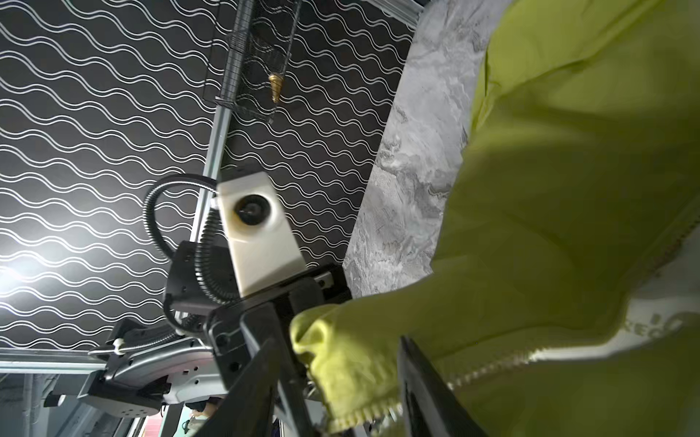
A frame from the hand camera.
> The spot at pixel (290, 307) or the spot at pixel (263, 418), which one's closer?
the spot at pixel (263, 418)
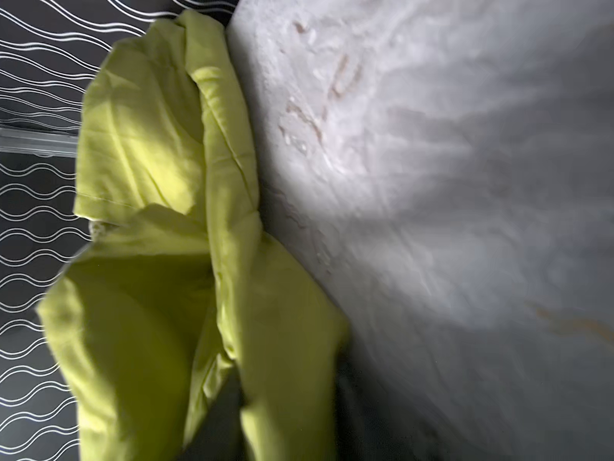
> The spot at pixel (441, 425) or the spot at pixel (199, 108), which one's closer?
the spot at pixel (441, 425)
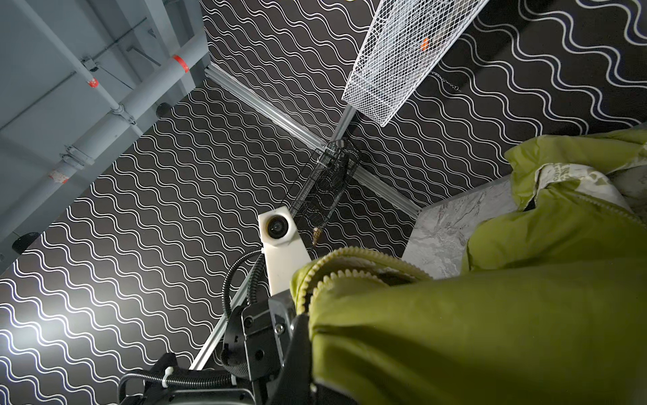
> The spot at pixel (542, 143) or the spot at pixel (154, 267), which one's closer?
the spot at pixel (542, 143)
